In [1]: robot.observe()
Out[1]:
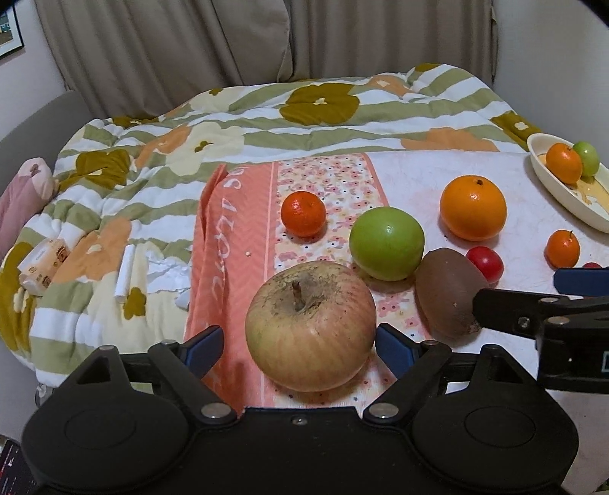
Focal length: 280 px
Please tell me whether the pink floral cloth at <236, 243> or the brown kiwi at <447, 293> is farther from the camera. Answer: The pink floral cloth.
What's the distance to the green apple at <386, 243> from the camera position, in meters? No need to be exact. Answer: About 0.18 metres.
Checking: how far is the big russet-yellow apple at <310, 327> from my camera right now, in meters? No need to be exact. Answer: About 0.12 metres.
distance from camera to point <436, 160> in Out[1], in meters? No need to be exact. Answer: About 0.30 metres.
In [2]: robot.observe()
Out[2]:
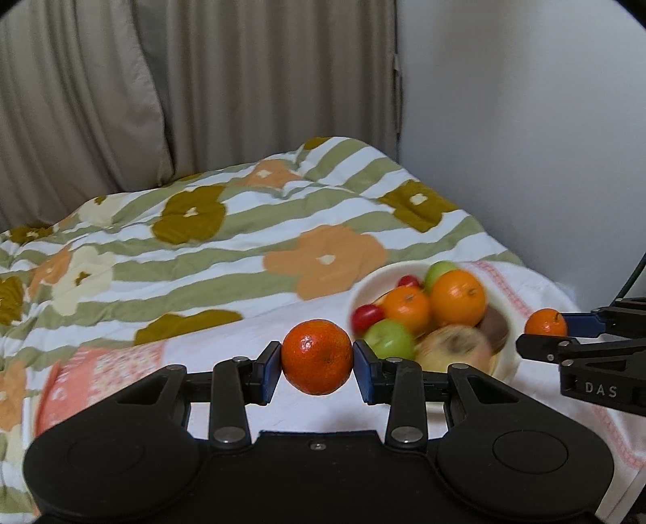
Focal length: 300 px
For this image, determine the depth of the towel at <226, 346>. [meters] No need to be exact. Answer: About 0.33 metres.
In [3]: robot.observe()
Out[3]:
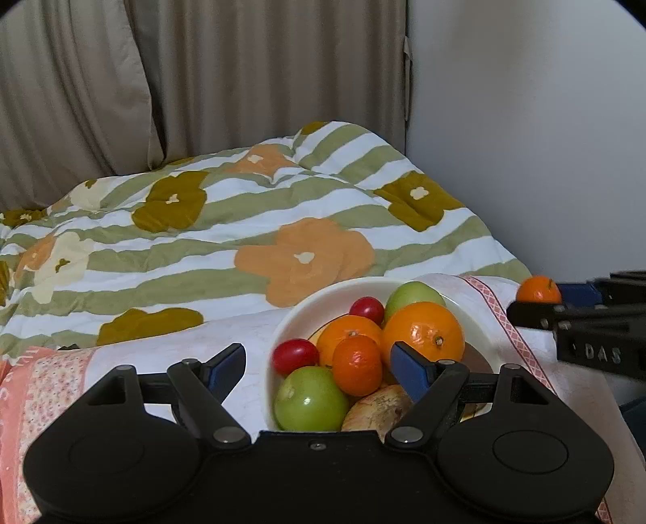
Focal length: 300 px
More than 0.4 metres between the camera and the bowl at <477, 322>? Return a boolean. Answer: False
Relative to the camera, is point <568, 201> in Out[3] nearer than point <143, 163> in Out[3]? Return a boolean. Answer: True
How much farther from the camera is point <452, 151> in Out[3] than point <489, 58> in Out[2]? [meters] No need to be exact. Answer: 0.33 metres.
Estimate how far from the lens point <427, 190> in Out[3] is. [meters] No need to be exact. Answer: About 0.76 metres.
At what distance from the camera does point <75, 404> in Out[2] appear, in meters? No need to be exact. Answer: About 0.26 metres.
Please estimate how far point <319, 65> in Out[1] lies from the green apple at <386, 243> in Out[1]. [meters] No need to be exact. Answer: About 1.26 metres.
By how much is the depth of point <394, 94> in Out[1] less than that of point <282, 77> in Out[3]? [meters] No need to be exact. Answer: 0.25 metres.
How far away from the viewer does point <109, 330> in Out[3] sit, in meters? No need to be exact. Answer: About 0.52 metres.
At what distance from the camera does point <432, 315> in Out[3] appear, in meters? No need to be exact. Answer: About 0.19 metres.
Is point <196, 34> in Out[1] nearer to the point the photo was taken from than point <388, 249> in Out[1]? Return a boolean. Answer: False
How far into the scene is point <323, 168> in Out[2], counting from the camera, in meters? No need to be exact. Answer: About 1.06 metres.
